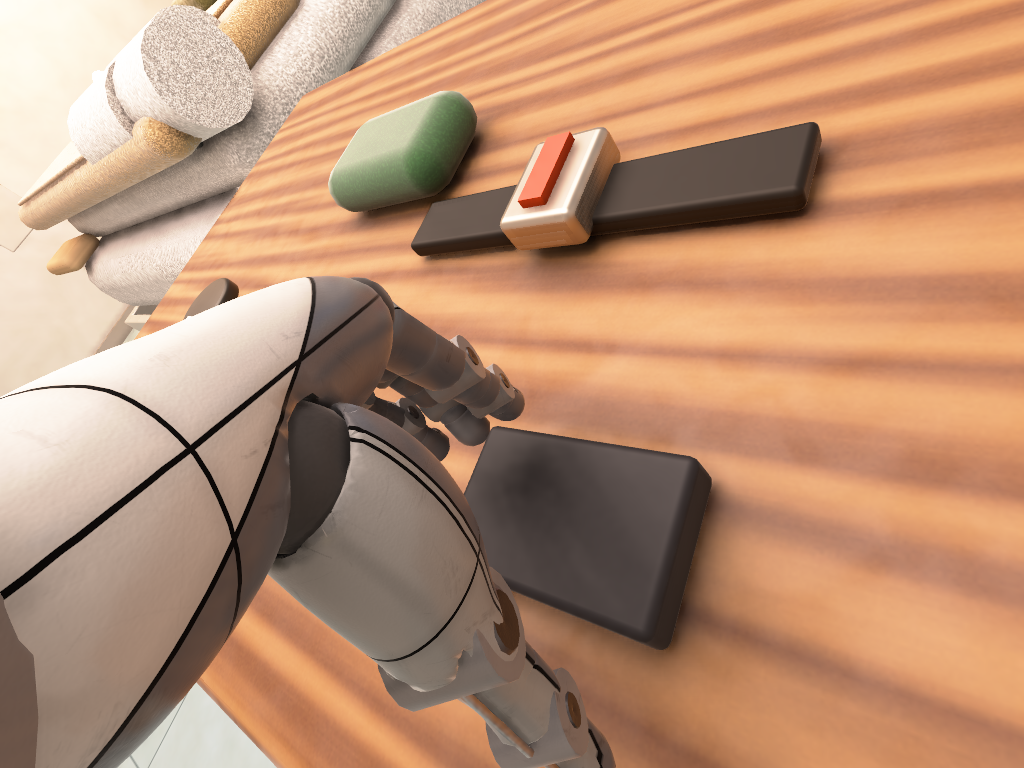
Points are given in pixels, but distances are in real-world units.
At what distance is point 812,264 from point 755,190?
0.141ft

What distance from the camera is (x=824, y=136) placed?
0.262 m

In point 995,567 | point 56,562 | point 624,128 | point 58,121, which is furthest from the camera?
point 58,121

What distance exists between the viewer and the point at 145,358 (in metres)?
0.071

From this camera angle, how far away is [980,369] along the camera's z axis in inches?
7.07

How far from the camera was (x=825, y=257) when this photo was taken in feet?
0.756

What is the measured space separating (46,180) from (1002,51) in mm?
2515

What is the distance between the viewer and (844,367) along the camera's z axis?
0.204 meters

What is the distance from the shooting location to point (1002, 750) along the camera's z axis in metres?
0.137

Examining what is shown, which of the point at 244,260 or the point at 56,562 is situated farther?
the point at 244,260

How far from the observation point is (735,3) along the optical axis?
35.4cm

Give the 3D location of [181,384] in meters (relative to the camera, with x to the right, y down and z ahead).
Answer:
(-0.041, 0.000, 0.069)

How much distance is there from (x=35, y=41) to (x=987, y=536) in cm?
465.5

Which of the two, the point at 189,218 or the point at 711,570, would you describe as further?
the point at 189,218

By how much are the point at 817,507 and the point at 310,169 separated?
26.10 inches

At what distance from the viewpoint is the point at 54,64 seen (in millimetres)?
3279

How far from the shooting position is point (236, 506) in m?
0.066

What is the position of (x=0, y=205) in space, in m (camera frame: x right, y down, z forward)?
(-2.884, -1.006, 3.139)

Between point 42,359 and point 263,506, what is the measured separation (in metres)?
4.283

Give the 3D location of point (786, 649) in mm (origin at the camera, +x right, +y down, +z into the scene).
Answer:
(84, 82, 171)

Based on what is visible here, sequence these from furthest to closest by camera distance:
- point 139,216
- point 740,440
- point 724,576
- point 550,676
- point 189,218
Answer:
point 139,216 → point 189,218 → point 740,440 → point 724,576 → point 550,676

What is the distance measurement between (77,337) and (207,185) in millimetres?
2589
